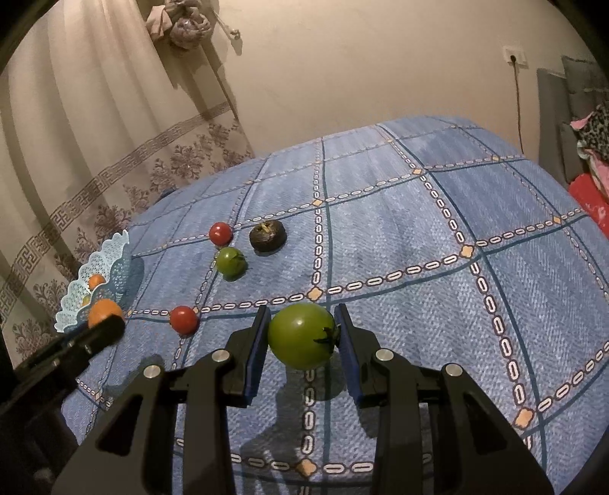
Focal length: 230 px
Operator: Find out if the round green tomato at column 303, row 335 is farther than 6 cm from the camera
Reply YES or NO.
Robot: YES
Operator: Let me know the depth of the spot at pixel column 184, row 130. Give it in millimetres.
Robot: The spot at pixel column 184, row 130 sits about 650 mm away.
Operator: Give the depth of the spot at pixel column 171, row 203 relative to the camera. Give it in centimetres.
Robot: Roughly 48.8 cm.
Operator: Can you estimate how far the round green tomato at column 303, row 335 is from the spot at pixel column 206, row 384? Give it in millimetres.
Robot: I'd say 48 mm.
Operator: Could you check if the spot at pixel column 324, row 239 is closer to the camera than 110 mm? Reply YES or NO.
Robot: NO
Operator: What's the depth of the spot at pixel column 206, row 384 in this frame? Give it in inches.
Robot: It's about 2.4 in away.
